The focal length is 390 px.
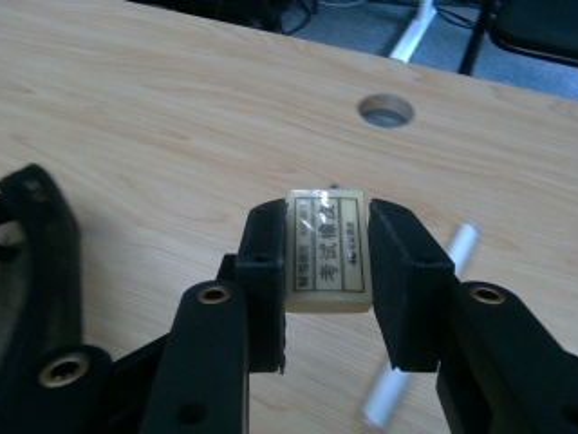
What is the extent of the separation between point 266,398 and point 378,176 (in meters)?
0.178

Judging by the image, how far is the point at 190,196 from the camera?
0.952ft

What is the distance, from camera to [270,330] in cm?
7.8

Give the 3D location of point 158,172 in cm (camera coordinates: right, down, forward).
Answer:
(-10.2, -3.5, 30.6)

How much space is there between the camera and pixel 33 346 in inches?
5.87

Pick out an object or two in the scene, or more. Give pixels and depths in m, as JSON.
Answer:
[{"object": "small cream rectangular eraser", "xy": [326, 250], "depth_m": 0.101}, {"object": "white stick", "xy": [389, 395], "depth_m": 0.193}]

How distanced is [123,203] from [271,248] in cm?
23.8

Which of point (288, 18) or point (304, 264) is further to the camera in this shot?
point (288, 18)

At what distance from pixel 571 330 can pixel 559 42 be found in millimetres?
773

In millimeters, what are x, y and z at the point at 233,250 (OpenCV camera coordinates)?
(-36, 22, 260)

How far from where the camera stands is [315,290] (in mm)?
94

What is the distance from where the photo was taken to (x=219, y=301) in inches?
2.75

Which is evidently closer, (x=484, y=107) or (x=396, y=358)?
(x=396, y=358)

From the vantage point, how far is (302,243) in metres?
0.103

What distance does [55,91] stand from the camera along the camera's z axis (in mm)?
377

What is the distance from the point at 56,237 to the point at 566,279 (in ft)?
0.958

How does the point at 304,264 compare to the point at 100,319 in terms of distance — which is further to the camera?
the point at 100,319

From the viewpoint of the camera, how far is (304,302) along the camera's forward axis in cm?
9.4
